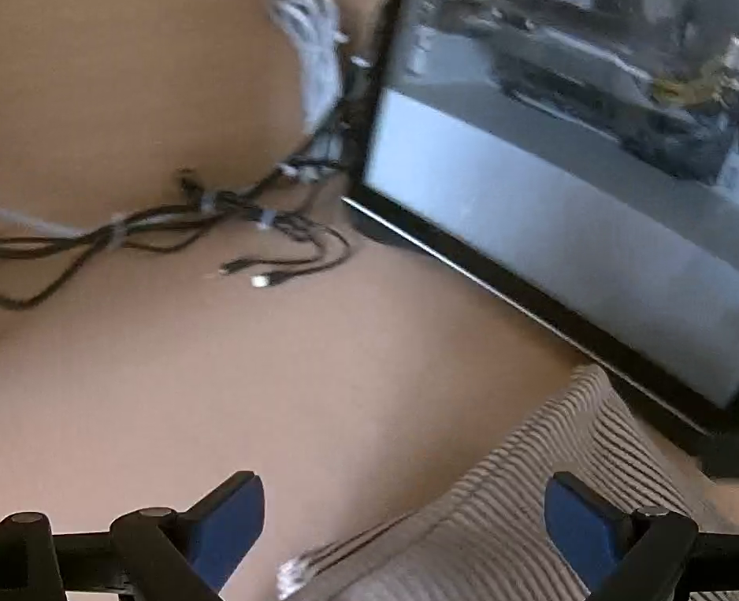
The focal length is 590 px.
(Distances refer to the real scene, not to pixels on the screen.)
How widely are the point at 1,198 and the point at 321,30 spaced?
260 millimetres

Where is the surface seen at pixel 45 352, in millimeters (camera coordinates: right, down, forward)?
(-189, 27, 305)

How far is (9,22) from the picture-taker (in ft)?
0.882

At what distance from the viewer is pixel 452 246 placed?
422mm

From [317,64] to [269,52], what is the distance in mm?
40

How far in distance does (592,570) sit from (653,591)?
0.130 feet

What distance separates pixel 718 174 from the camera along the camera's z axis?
10.67 inches

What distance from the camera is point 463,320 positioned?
1.329ft

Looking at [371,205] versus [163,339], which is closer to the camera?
[163,339]

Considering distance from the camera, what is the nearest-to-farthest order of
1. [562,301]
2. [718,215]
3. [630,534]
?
1. [630,534]
2. [718,215]
3. [562,301]

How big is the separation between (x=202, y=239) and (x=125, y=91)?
123 mm

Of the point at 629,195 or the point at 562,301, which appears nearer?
the point at 629,195

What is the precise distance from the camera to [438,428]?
31.9cm

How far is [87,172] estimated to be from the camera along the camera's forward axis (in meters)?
0.366

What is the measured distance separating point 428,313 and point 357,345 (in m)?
0.064

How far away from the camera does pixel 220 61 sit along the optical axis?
39.9cm

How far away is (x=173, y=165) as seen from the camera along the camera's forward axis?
0.418 meters

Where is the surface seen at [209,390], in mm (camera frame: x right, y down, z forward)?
(-88, 48, 311)

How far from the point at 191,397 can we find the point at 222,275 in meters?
0.113

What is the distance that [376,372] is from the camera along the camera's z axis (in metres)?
0.348

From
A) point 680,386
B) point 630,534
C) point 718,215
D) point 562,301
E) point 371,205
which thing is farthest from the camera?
point 371,205

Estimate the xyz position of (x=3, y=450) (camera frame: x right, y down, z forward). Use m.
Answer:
(-0.185, 0.071, 0.247)

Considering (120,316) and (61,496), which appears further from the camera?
(120,316)
